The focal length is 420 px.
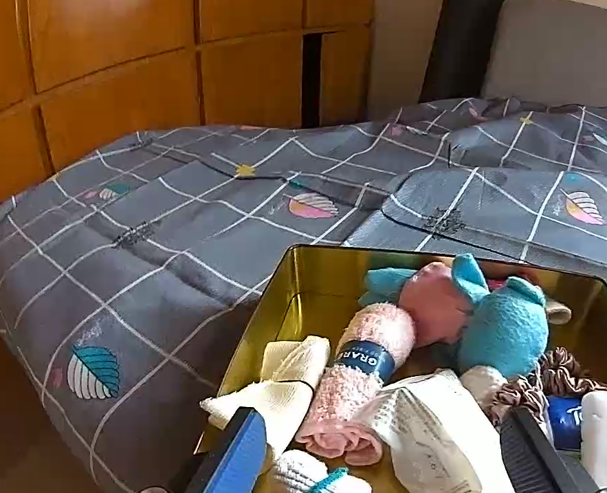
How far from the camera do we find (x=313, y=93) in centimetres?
123.2

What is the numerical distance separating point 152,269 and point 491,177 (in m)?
0.426

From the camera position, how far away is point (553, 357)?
0.871 feet

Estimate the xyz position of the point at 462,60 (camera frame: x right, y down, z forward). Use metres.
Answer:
(0.417, -0.534, 1.038)

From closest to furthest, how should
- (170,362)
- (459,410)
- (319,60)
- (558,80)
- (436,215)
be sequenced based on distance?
1. (459,410)
2. (170,362)
3. (436,215)
4. (558,80)
5. (319,60)

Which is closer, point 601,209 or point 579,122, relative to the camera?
point 601,209

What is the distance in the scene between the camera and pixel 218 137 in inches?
30.19

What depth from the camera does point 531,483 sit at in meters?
0.079

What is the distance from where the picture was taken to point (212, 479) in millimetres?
83

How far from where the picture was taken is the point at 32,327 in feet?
1.218

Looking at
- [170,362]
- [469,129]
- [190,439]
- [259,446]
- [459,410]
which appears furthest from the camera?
[469,129]

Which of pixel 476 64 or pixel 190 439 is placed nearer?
pixel 190 439

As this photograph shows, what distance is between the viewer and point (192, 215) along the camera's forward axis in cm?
52.1

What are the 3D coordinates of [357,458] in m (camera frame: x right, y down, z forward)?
(0.029, 0.125, 0.227)

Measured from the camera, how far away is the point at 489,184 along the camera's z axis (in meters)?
0.507

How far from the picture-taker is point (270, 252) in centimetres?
44.5

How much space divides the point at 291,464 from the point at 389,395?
6.8 centimetres

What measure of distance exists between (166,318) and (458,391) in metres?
0.256

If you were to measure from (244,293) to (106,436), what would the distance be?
17.9 centimetres

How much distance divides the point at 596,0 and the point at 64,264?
1.391 metres

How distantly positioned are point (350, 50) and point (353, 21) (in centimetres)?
10.6

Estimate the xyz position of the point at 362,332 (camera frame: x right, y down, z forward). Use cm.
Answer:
(3.9, 5.7, 27.6)

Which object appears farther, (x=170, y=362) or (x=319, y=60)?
(x=319, y=60)
